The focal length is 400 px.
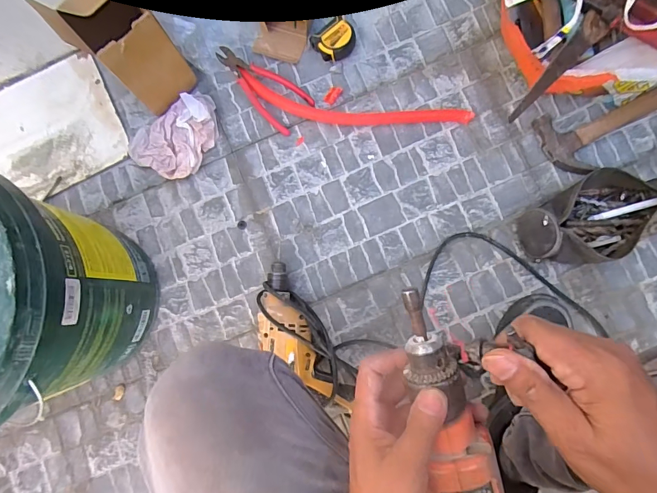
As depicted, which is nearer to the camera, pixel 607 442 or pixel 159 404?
pixel 607 442

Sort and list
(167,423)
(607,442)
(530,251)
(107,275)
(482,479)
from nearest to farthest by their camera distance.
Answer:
(607,442) → (482,479) → (167,423) → (107,275) → (530,251)

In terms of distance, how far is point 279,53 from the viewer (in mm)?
720

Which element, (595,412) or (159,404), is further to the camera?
(159,404)

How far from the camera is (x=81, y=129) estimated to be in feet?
2.389

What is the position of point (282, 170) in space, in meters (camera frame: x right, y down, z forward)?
(-0.081, -0.133, 0.701)

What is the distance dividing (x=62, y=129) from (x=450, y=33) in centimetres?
72.1

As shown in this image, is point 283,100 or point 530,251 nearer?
point 530,251

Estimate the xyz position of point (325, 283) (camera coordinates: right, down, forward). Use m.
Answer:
(-0.005, 0.062, 0.674)

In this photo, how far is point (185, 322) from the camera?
0.682 m

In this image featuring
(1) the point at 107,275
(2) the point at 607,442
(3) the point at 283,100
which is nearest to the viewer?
(2) the point at 607,442

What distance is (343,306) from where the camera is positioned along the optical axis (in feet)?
2.199

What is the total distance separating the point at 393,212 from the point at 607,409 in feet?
1.636

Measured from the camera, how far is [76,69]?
29.11 inches

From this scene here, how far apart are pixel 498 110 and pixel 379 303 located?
15.32 inches

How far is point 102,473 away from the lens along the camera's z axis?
661mm

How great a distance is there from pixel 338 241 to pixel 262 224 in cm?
13.4

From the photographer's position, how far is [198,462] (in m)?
0.323

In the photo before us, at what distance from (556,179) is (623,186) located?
0.096 meters

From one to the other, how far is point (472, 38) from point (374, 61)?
176 mm

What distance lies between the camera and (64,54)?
0.753 metres

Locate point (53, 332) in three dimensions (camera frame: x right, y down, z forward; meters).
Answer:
(-0.284, 0.089, 0.414)

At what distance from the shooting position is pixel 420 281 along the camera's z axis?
26.08 inches
